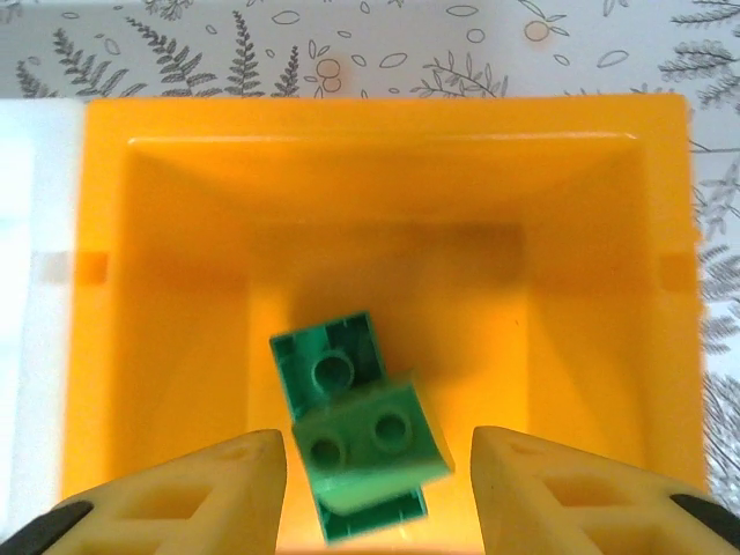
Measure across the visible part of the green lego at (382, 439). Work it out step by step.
Real size ≈ 3.0 cm
Edge pixels: (307, 469), (427, 422)
Size in pixels = √((427 − 307)² + (469 − 422)²) = 129 px
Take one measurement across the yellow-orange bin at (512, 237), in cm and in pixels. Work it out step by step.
Real size ≈ 11.7 cm
Edge pixels: (74, 327), (696, 321)
Size in pixels = √((696 − 74)² + (327 − 321)²) = 622 px
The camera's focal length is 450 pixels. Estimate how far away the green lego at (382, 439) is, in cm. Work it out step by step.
Distance = focal length × real size ÷ size in pixels = 450 × 3.0 ÷ 129 = 10.5 cm
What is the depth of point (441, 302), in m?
0.159
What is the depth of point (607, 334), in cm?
9.8
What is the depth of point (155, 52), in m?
0.175
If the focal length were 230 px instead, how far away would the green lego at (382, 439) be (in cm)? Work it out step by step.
Distance = focal length × real size ÷ size in pixels = 230 × 3.0 ÷ 129 = 5.3 cm
